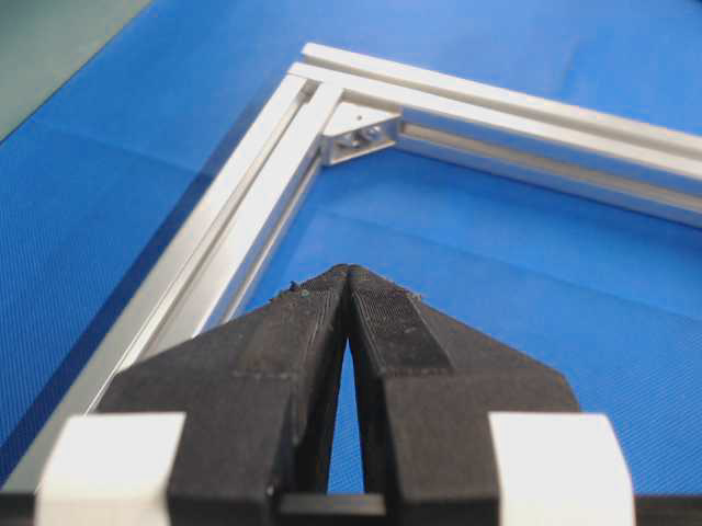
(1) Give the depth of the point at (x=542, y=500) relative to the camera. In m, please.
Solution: 0.062
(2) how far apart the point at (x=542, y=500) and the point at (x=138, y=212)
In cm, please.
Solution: 26.8
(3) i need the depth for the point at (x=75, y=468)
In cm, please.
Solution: 6.4
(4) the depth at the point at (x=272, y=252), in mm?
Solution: 290
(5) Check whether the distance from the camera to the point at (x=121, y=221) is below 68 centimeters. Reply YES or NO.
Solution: YES
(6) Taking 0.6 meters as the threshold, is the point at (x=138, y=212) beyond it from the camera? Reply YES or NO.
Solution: NO
